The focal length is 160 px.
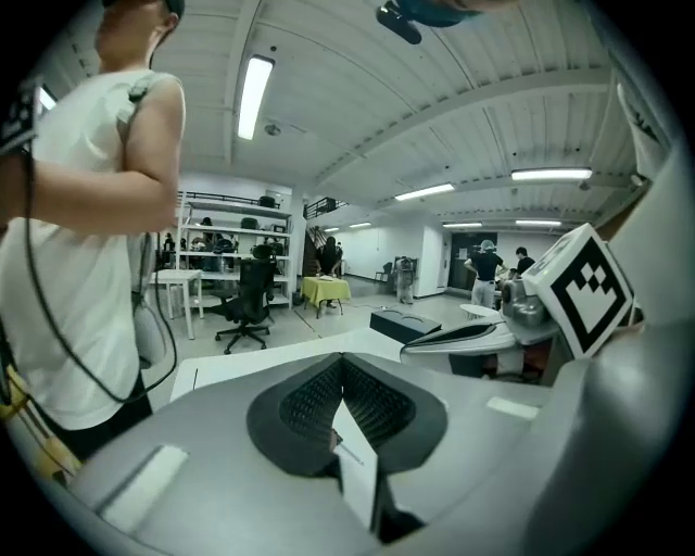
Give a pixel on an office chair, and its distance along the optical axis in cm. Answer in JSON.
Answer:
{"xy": [248, 305], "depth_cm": 150.2}

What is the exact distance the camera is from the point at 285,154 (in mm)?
2498

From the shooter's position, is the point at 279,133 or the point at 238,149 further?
the point at 238,149

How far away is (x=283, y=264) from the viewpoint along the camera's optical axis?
3.479m

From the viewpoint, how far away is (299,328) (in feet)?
7.600

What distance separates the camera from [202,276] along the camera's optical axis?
6.991 feet

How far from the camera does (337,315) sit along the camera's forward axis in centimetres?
302.8

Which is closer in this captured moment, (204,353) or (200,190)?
(204,353)

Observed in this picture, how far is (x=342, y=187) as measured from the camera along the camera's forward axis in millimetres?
3851

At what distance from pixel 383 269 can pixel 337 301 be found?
2.391 metres

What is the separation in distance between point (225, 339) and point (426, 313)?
383.4 cm

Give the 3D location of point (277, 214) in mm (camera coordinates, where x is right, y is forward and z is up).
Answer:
(-1249, 2910, 1158)

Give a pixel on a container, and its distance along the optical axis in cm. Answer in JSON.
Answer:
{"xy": [403, 323], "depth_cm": 56.4}

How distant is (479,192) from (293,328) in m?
4.713

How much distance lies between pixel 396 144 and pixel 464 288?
5732mm

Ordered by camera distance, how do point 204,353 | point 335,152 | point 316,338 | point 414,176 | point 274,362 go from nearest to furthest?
point 274,362 < point 204,353 < point 316,338 < point 335,152 < point 414,176

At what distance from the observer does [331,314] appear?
9.953 ft

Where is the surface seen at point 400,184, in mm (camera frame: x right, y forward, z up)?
(1312, 3347, 2078)

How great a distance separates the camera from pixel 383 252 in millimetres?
5788
